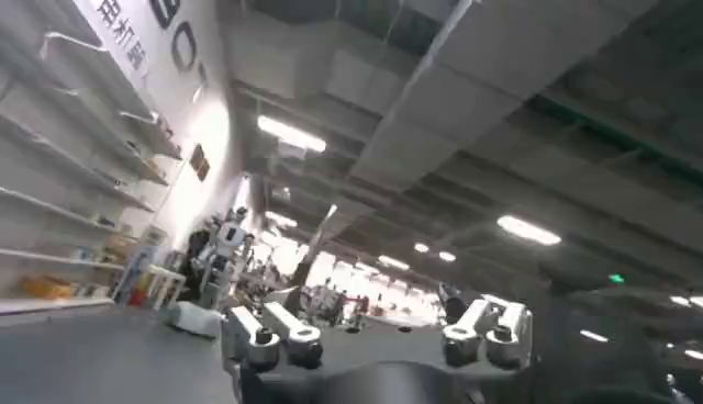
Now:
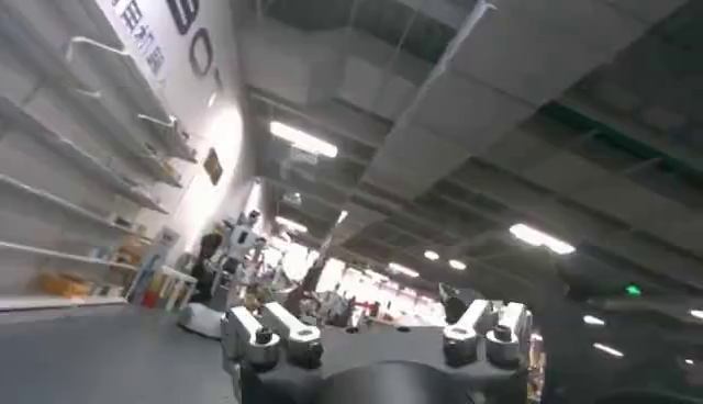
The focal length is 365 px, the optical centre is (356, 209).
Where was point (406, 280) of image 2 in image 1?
[397, 272]
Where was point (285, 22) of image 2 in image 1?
[269, 15]
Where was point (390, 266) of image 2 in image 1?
[380, 259]
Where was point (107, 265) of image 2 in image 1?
[91, 265]
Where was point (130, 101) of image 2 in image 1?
[110, 98]
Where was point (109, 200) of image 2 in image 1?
[91, 200]
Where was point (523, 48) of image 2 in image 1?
[508, 42]
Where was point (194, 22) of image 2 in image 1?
[176, 15]
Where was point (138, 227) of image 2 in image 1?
[123, 227]
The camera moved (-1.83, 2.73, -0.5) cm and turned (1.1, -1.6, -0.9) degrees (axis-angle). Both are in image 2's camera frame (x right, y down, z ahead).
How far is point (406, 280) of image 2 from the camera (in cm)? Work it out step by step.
Same point in image 1: (397, 272)
Lens distortion: small
With the camera's turn undone = (397, 272) rotated by (-1.1, 1.6, 0.9) degrees = (406, 280)
Parallax in x = 406 - 406 = 0 px, too small to triangulate
Depth: about 929.3 cm
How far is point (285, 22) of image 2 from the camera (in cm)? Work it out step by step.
Same point in image 1: (269, 15)
Lens distortion: small
With the camera's turn undone = (269, 15) rotated by (-1.1, 1.6, 0.9) degrees = (283, 24)
Parallax in x = 283 - 285 = -2 px, too small to triangulate
Depth: about 516.6 cm
